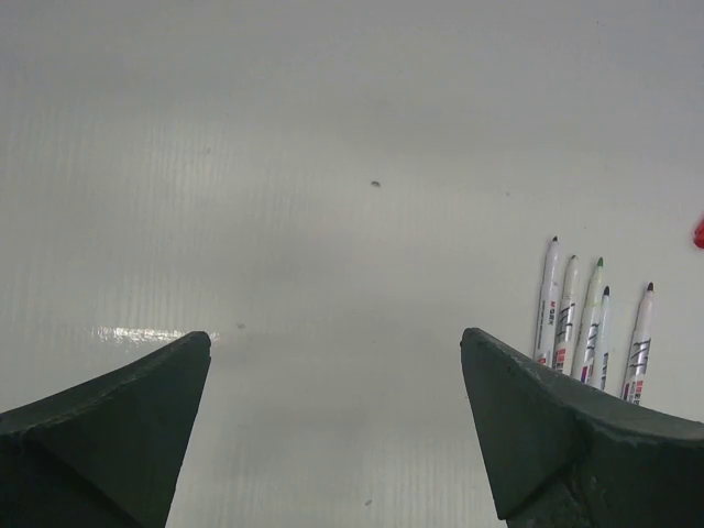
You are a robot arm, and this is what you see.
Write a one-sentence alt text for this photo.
A gripper's two dark fingers reach over a pale surface with a group of white markers on the right and a bit of a red object at the edge.
Out of the point at <504, 392> and the point at <325, 242>, which one is the farther away? Answer in a sentence.
The point at <325, 242> is deeper.
The pens at <589, 330> are less than 10 cm from camera, true?
nope
How far is the point at <602, 64> from where the picture was taken? Tell me briefly.
Close to 31.0 cm.
Please give distance of the pens at <589, 330> from the point at <494, 395>. Tell me briefly.
approx 19.0 cm
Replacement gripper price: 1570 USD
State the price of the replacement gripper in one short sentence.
The replacement gripper costs 1570 USD.
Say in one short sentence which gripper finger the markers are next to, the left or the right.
The markers are next to the right gripper finger.
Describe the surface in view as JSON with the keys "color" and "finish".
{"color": "white", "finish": "glossy"}
